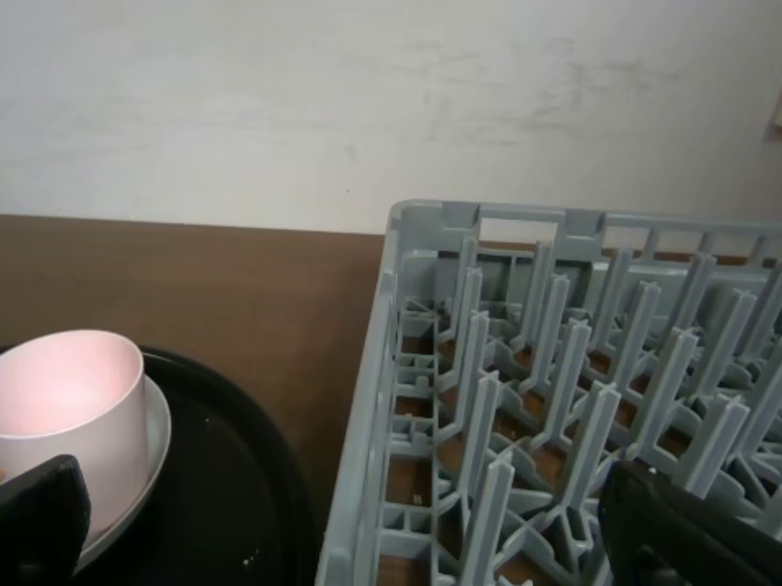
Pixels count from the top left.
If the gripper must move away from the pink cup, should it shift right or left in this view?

Right

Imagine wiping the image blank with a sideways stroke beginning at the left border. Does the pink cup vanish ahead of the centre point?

Yes

